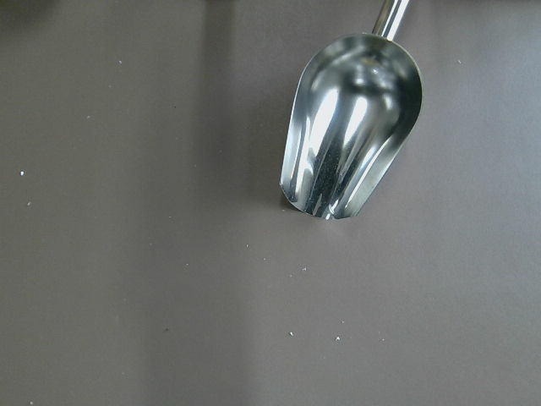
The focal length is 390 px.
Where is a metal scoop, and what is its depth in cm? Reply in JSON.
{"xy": [359, 93], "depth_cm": 31.6}
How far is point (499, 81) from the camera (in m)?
0.344
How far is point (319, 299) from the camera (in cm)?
33.3
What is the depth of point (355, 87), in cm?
31.6
